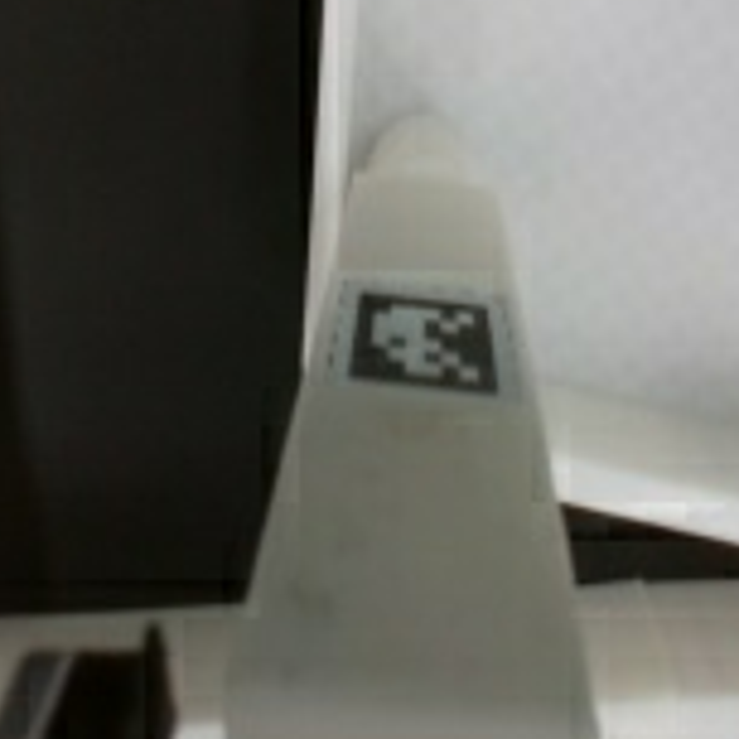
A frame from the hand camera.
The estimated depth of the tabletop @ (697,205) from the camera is 7.3 in.
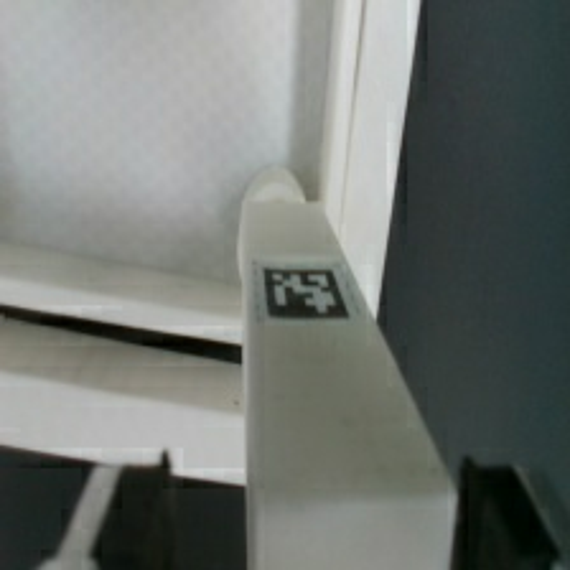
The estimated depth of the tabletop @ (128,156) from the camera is 7.2 in.
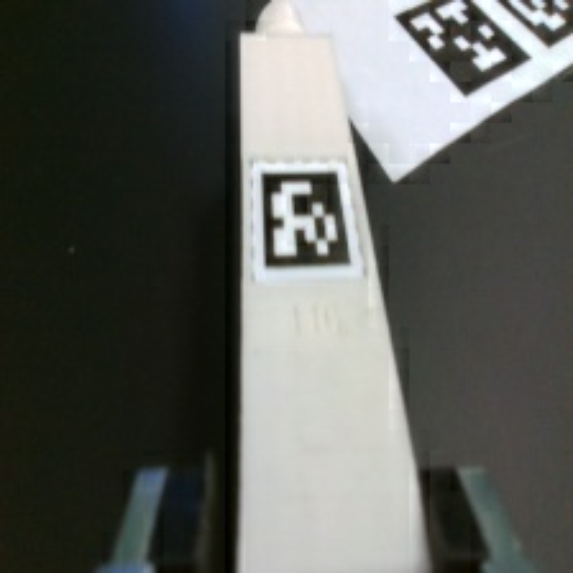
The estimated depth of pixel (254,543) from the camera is 2.6 in.
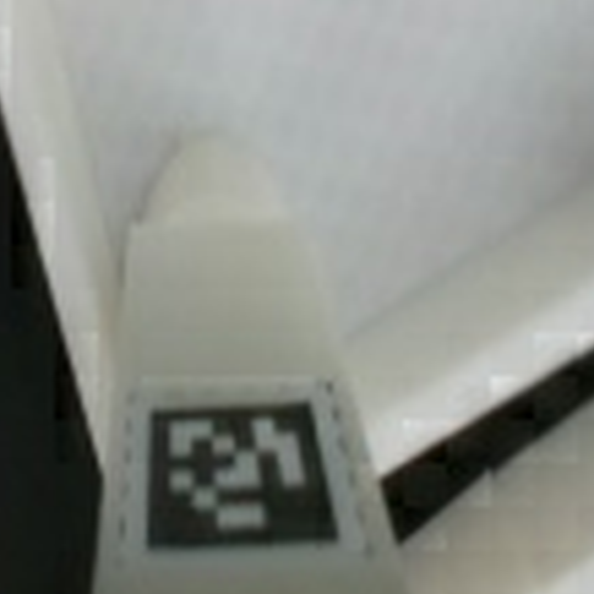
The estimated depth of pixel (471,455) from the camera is 7.9 in.
